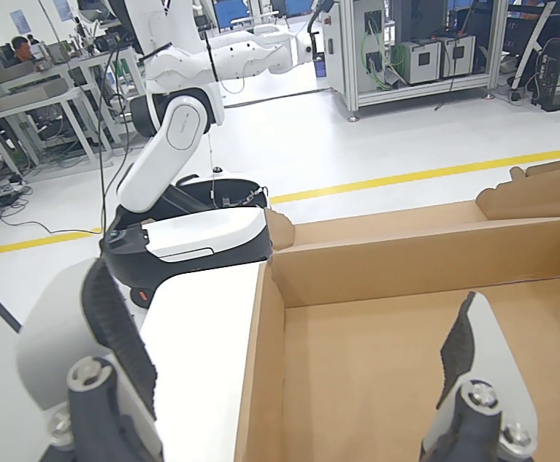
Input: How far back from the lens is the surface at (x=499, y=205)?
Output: 0.48 m.
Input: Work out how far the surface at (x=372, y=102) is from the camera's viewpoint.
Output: 2.94 m.
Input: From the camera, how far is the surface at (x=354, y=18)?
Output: 2.68 m.
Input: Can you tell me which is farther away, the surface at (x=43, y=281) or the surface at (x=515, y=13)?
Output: The surface at (x=515, y=13).
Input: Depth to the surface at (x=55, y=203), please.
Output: 2.73 m.
